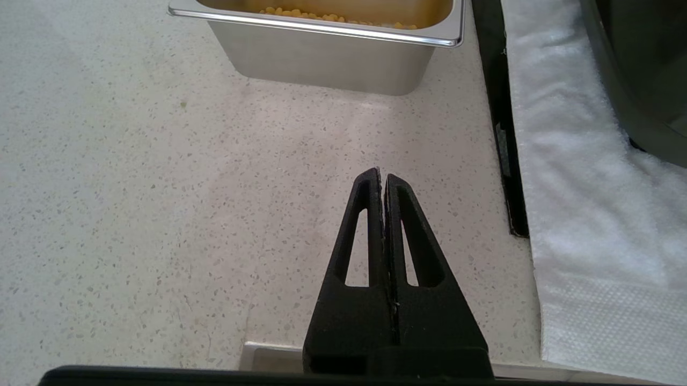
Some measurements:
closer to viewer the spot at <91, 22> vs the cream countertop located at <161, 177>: cream countertop located at <161, 177>
